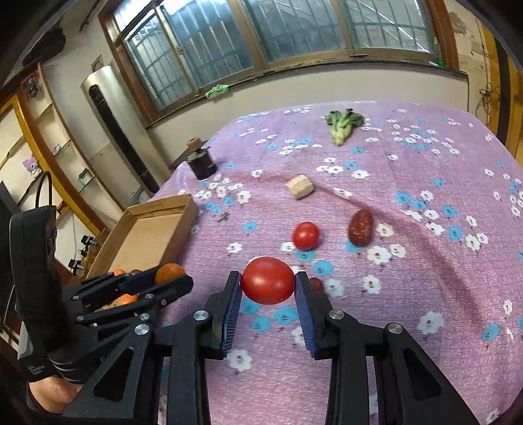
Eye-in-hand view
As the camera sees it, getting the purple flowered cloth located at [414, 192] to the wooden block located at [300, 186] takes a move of 16.0 centimeters to the left, 0.8 centimeters up and 5.0 centimeters forward.
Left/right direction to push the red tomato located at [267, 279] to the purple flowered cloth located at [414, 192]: right.
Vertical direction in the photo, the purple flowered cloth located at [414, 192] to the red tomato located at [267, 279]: down.
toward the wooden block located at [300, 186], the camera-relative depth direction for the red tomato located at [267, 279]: farther
